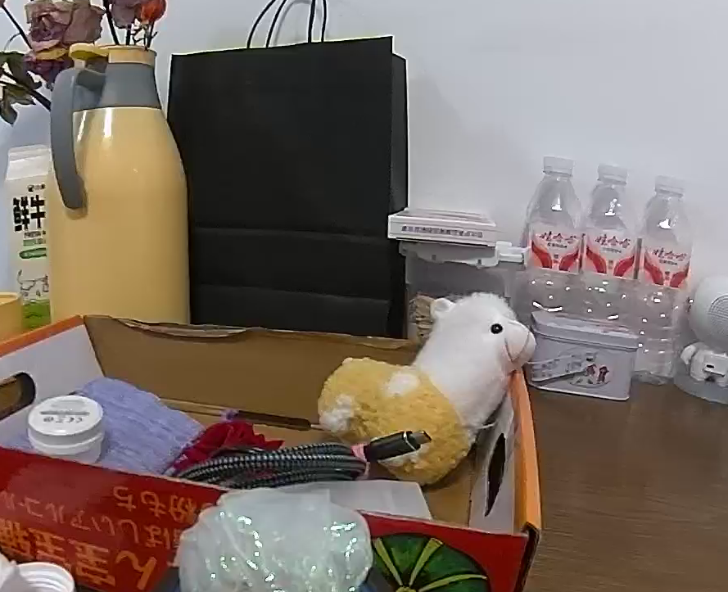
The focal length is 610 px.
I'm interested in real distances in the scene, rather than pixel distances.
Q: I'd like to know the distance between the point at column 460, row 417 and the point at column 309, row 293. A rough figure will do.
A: 319 millimeters
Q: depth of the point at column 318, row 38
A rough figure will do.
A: 691 millimeters
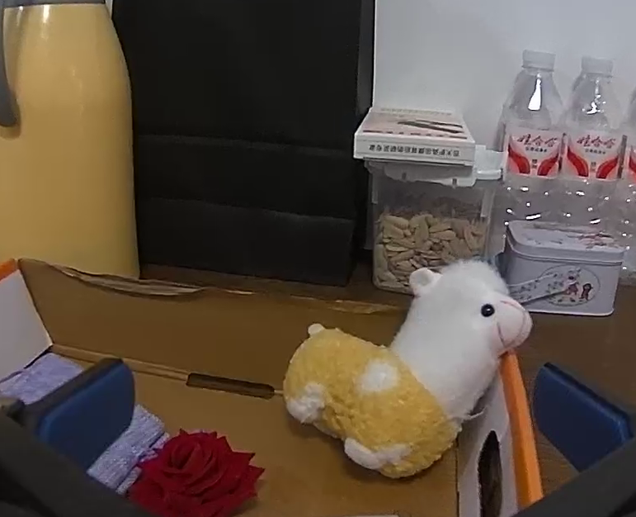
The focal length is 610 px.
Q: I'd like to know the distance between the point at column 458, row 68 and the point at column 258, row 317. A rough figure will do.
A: 367 millimeters
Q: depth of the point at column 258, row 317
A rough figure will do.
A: 378 millimeters
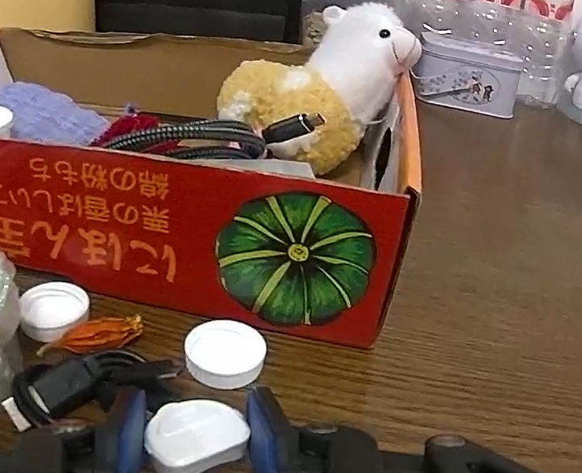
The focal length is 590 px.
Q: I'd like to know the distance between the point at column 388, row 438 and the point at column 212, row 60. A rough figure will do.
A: 309 millimeters
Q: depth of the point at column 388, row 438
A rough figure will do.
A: 197 millimeters
